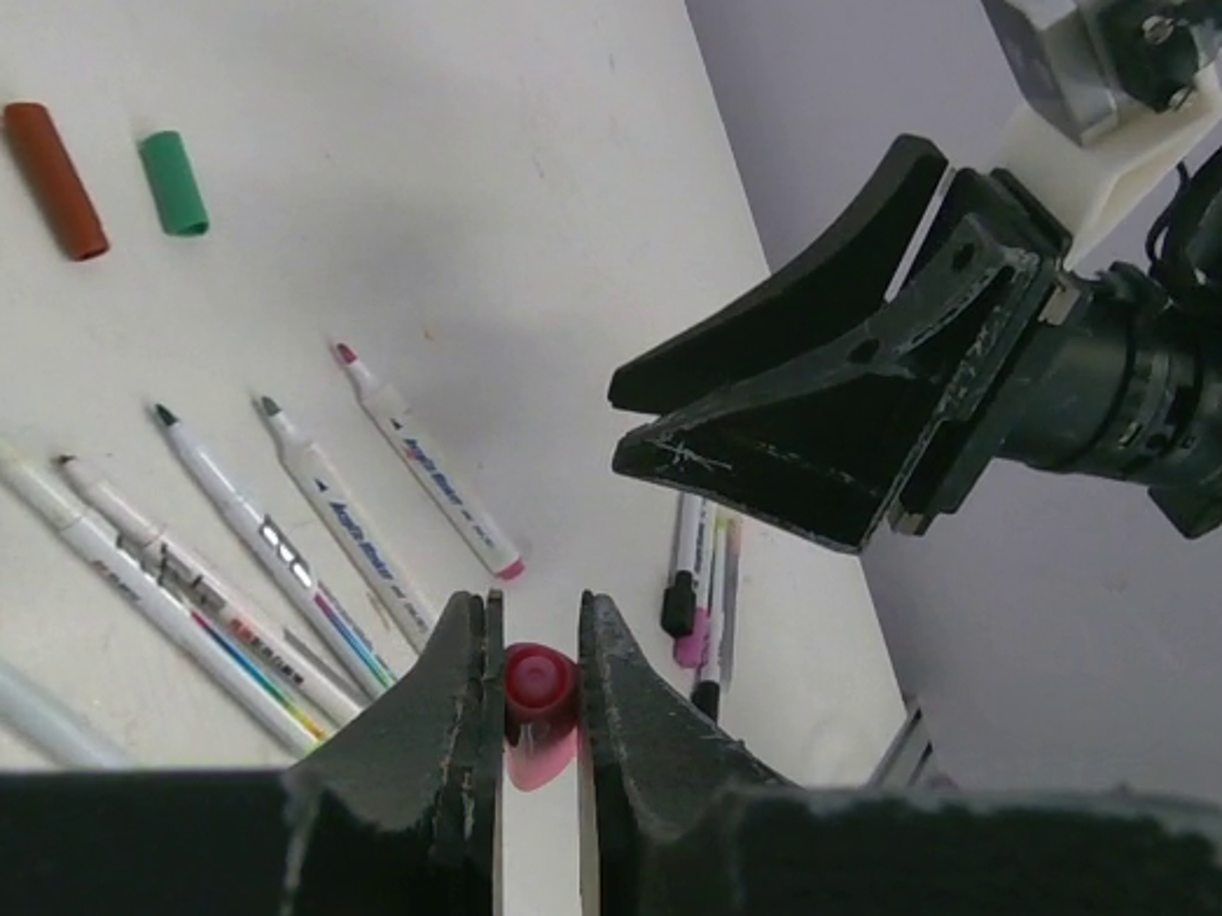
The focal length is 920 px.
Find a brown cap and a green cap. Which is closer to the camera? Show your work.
Brown cap: pixel (40, 155), depth ~ 24.7 cm
Green cap: pixel (164, 157), depth ~ 27.9 cm
Depths: 24.7 < 27.9
Answer: brown cap
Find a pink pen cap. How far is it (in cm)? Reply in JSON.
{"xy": [538, 671], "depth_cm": 12.5}
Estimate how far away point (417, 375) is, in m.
0.357
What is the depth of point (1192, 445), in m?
0.266
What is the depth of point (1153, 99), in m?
0.212
